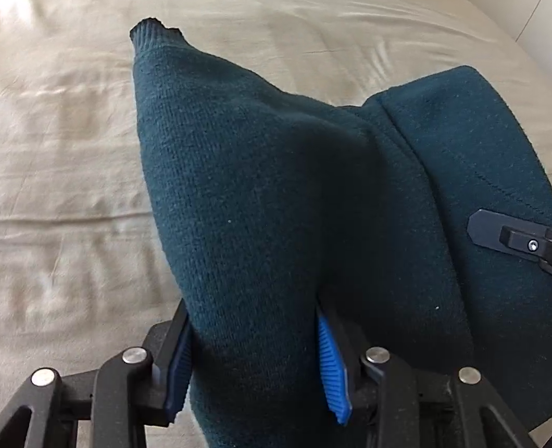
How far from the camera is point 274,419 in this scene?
0.269ft

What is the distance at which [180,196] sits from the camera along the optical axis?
3.82 inches

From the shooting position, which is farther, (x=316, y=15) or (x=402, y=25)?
(x=402, y=25)

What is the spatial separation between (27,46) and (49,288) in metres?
0.330

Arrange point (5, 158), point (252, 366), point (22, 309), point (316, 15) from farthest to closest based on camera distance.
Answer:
point (316, 15) > point (5, 158) > point (22, 309) > point (252, 366)

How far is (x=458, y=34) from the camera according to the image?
1.811 feet

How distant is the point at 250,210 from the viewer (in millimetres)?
98

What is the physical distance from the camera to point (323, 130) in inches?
5.10

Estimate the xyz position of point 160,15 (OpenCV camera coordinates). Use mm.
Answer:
(-149, -276, 335)

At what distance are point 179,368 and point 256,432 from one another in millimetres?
32

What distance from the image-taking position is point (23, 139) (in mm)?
198

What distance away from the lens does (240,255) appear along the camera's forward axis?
94 millimetres

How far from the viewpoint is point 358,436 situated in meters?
0.090

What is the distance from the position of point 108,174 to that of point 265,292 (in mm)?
172

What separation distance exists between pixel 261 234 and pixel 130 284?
0.118 m

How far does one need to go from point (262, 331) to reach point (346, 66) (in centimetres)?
36.4

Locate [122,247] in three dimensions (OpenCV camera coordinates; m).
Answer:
(-0.097, 0.016, 0.185)

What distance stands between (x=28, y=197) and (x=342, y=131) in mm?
213

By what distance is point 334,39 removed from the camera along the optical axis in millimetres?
387

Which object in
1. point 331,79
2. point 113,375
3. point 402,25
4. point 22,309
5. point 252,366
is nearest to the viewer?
point 113,375

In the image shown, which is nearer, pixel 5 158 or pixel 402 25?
pixel 5 158

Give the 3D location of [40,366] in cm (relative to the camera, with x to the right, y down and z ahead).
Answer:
(-13.5, 8.6, 13.5)

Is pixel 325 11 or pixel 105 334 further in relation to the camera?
pixel 325 11
